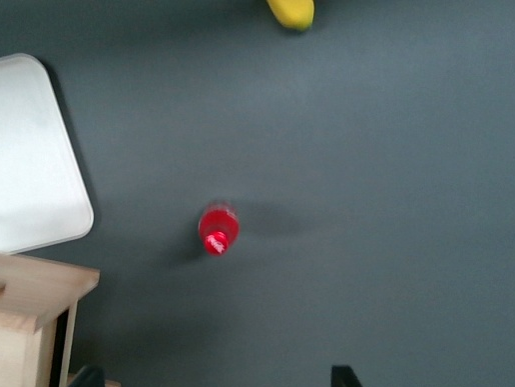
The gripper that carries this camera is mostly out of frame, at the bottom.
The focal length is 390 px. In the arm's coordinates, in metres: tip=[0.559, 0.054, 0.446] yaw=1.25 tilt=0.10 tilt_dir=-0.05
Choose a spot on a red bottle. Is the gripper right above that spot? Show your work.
Red bottle: at (219, 227)
Where the gripper would land: (223, 229)
Error right in the picture ≈ -0.006 m
Error up in the picture ≈ 0.001 m
Picture right, in the arm's axes = (cos(yaw), sin(yaw)) = (cos(1.25), sin(1.25)) = (0.315, 0.949)
Picture up, in the arm's axes = (-sin(yaw), cos(yaw)) = (-0.949, 0.315)
Move = error right × picture right + error up × picture up = -0.006 × (0.315, 0.949) + 0.001 × (-0.949, 0.315) = (-0.003, -0.005) m
New position = tip + move = (0.559, 0.054) + (-0.003, -0.005) = (0.556, 0.049) m
Distance to move = √((-0.003)² + (-0.005)²) = 0.006 m
Lined up (within 0.02 m)? 0.006 < 0.02, so yes
